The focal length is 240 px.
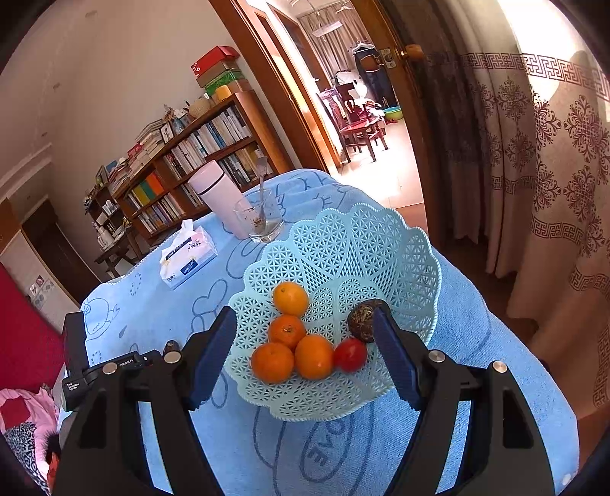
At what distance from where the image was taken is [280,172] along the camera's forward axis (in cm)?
124.1

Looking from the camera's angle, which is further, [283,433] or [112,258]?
[112,258]

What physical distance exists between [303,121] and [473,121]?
3.120 ft

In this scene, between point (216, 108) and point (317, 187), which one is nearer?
point (317, 187)

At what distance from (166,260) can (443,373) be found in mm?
493

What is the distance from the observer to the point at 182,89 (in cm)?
106.0

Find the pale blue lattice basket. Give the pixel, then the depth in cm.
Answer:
(362, 248), 24.8 cm

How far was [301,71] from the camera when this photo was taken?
203.1 centimetres

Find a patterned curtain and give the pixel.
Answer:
(552, 152)

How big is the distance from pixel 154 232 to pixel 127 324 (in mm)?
1788

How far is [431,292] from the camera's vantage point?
150 millimetres

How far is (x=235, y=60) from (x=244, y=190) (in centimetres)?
83.4

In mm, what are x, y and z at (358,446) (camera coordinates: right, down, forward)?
(44, 151, 129)

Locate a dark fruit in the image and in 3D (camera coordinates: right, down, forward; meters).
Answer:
(363,318), at (0.051, 0.057, 0.185)

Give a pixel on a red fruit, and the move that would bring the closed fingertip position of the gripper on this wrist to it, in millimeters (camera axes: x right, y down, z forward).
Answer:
(351,355), offset (38, 47, 42)

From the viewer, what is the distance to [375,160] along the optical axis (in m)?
2.41

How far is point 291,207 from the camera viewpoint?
446 mm

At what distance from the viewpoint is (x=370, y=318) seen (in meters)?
0.18

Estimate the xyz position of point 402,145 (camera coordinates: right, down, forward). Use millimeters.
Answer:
(1217, -1273, 2473)

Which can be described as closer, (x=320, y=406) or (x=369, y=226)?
(x=320, y=406)

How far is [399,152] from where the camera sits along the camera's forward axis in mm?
2364
